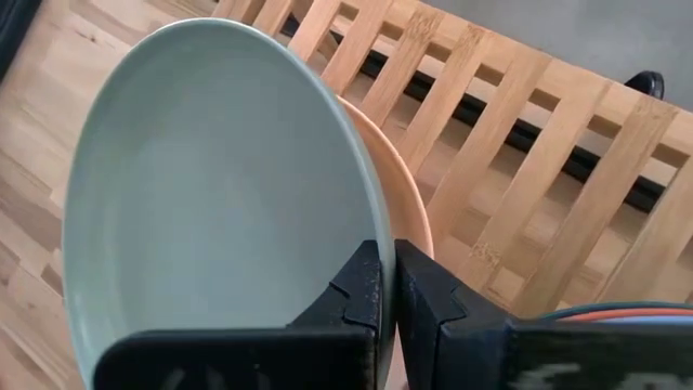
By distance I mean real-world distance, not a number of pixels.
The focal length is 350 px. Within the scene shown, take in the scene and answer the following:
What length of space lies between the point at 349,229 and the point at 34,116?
565 mm

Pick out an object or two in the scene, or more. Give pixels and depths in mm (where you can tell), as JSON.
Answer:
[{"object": "orange-toned plate", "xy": [409, 211]}, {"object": "pale green plate", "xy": [217, 185], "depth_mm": 161}]

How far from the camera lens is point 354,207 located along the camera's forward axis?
115 millimetres

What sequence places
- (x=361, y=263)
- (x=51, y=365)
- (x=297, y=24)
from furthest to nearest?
(x=51, y=365) → (x=297, y=24) → (x=361, y=263)

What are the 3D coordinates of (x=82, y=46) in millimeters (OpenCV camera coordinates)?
(-355, -197, 456)

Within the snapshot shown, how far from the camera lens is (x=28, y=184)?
18.11 inches

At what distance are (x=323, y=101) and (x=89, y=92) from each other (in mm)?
488

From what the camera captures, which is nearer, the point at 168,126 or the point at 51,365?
the point at 168,126

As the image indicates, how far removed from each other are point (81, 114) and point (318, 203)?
47.8 cm

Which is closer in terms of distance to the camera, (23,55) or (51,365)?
(51,365)

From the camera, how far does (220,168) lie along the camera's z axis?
15.8 centimetres

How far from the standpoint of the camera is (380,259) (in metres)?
0.089

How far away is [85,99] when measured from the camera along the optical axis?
44.8cm

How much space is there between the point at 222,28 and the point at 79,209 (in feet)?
0.429

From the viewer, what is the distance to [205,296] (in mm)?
164

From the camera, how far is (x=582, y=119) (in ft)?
0.505

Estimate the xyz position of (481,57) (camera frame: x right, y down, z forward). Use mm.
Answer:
(61, -66, 166)

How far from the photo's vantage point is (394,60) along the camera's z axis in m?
0.177
